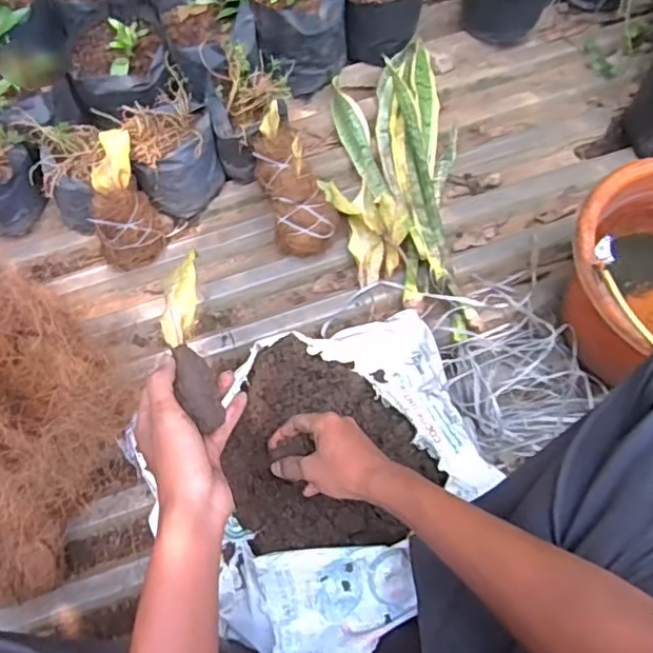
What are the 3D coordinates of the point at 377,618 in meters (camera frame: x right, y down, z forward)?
(0.048, 0.293, 0.640)

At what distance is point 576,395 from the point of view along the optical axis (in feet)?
2.701

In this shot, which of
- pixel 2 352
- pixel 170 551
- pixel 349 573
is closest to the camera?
pixel 170 551

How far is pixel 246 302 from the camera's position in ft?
2.892

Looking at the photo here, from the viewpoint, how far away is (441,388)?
777 millimetres

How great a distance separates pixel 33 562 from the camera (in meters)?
0.639

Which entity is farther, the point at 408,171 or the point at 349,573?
the point at 408,171

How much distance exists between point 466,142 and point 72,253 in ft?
2.096

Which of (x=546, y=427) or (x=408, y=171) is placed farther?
(x=408, y=171)

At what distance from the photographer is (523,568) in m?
0.443

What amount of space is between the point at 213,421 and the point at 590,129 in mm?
833

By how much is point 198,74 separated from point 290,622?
74.3 centimetres

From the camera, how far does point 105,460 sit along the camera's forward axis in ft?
2.186

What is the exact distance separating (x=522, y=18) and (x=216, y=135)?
0.565 metres

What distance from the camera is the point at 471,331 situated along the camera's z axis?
846mm

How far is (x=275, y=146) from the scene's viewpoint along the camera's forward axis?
856 mm

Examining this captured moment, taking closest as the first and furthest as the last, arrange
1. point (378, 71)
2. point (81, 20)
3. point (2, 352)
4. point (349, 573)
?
1. point (349, 573)
2. point (2, 352)
3. point (81, 20)
4. point (378, 71)

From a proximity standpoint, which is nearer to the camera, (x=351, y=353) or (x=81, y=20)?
(x=351, y=353)

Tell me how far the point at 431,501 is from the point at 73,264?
2.158 feet

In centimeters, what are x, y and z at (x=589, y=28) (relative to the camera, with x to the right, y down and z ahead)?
(45.3, -52.2, 112.8)

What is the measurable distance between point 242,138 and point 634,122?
1.943 ft

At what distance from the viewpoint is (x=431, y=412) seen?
29.24 inches

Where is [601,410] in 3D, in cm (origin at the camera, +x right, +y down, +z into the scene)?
(21.2, 6.5, 51.5)
